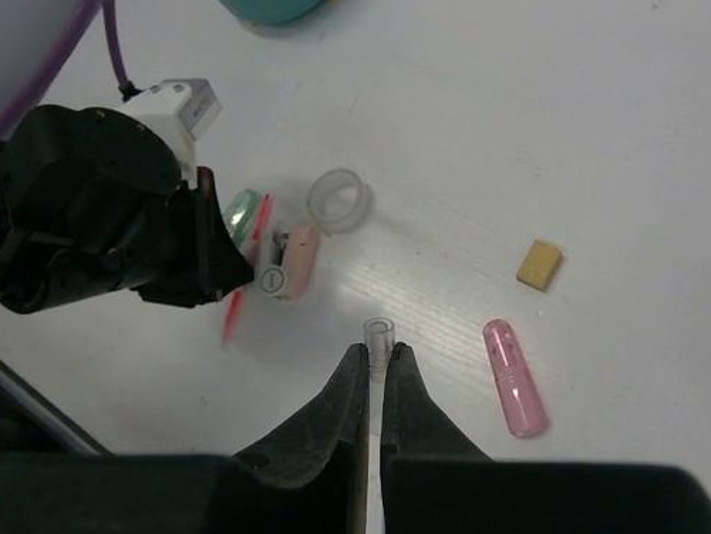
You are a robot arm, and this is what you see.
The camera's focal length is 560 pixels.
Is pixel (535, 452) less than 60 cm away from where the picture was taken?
Yes.
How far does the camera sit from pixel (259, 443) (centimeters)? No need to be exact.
Approximately 9 cm.
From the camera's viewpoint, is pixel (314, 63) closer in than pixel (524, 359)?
No.
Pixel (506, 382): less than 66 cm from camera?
Yes.
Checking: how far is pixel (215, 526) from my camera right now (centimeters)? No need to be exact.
Approximately 3 cm.
